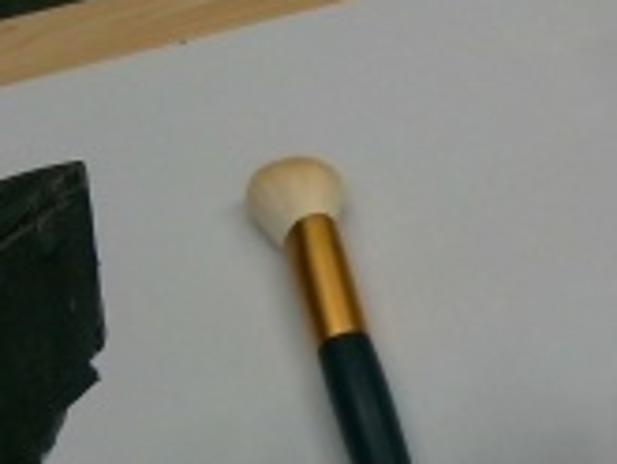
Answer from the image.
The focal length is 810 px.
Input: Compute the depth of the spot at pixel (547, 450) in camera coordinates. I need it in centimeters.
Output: The depth is 22 cm.
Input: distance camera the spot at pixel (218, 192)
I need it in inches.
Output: I'd estimate 12 in.
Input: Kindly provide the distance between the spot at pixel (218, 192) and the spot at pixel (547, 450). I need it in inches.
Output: The distance is about 6 in.
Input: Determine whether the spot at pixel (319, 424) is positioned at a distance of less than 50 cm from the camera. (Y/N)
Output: Y
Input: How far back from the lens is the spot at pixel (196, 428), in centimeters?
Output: Approximately 24 cm.
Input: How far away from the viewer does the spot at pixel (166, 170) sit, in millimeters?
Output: 321 mm or so.
